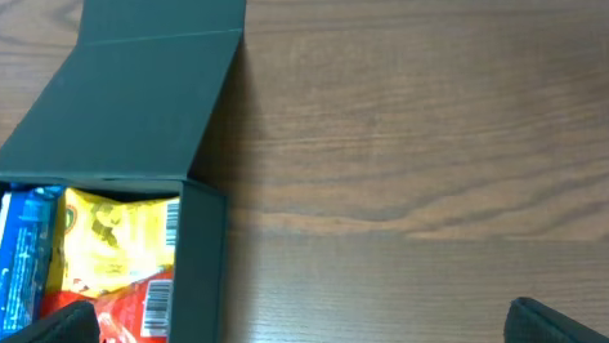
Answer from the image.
### Would you say the surface at 53,323 sits under 4 cm away from the camera?
No

### Please tell me the depth of the surface at 366,274 as seen from the camera. (Unit: centimeters) A rough figure will do. Tell me briefly.
The range from the camera to the surface at 366,274 is 35 cm.

### What distance separates the surface at 86,145 from the camera? (Unit: centimeters) A rough figure will do. Tell me briefly.
From the lens, the surface at 86,145 is about 35 cm away.

### How far is the surface at 571,59 from where the picture was taken? (Unit: centimeters) A rough figure will do. Tell me briefly.
Along the camera's viewing axis, the surface at 571,59 is 34 cm out.

